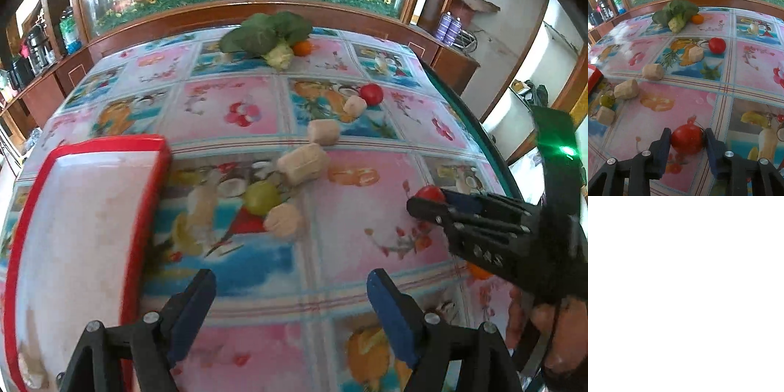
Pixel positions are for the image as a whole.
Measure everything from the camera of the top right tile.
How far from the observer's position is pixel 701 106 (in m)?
0.146

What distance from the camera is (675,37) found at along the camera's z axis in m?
0.258

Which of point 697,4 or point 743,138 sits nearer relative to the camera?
point 743,138

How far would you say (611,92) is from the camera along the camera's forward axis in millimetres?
190

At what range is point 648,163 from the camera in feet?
0.228

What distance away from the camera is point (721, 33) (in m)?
0.241

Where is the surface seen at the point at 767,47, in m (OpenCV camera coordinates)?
(0.176, -0.111, 0.195)

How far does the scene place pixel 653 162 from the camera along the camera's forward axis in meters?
0.071

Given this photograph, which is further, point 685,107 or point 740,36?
point 740,36

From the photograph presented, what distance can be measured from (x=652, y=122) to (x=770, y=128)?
14.9 centimetres

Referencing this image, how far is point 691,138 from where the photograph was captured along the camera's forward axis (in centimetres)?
10.3

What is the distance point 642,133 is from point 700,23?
304 mm

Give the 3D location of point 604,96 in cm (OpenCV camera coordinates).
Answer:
(-13.2, -0.2, 15.9)

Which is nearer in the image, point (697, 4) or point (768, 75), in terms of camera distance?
point (768, 75)

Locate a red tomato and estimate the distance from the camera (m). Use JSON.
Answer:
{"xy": [687, 139], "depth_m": 0.102}

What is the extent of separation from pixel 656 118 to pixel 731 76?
4.77 inches

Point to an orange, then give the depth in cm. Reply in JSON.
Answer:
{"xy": [698, 19], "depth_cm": 27.0}

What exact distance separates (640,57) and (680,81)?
123 mm

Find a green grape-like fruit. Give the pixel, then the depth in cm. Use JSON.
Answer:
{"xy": [606, 100], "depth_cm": 15.7}

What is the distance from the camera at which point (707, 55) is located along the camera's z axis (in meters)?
0.198
